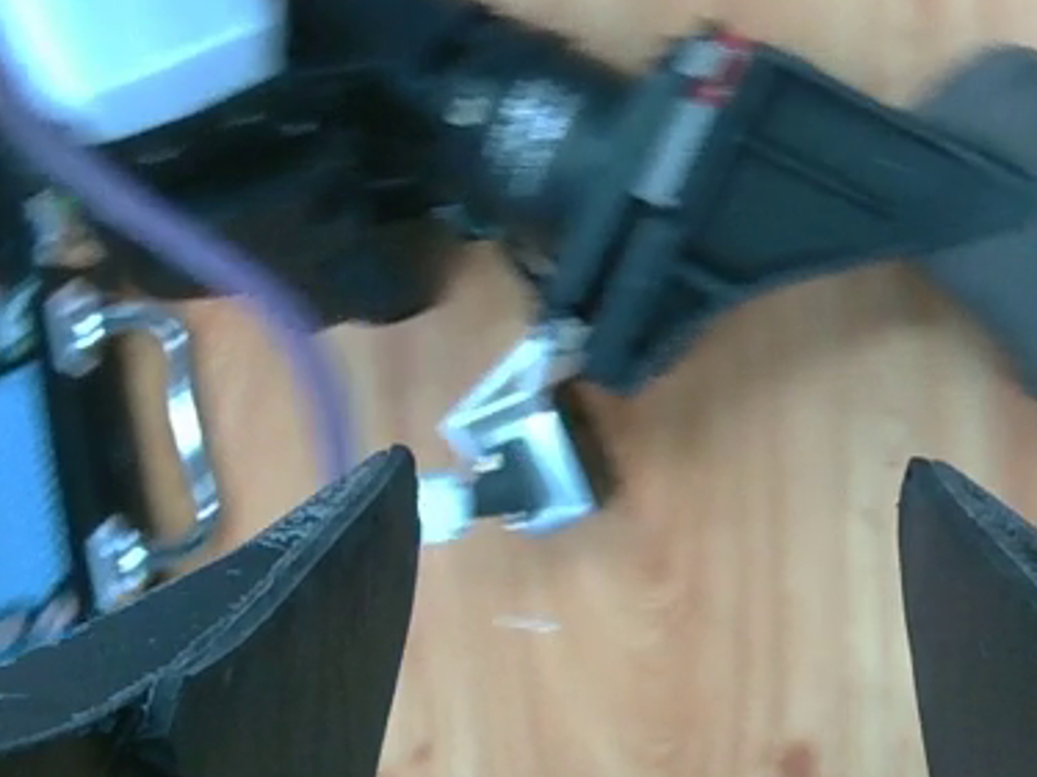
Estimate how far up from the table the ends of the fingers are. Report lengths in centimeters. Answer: 22.5 cm.
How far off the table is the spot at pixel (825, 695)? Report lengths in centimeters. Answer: 0.0 cm.
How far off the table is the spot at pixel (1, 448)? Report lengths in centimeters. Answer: 3.2 cm.
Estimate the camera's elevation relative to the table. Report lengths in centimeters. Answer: 36.2 cm.
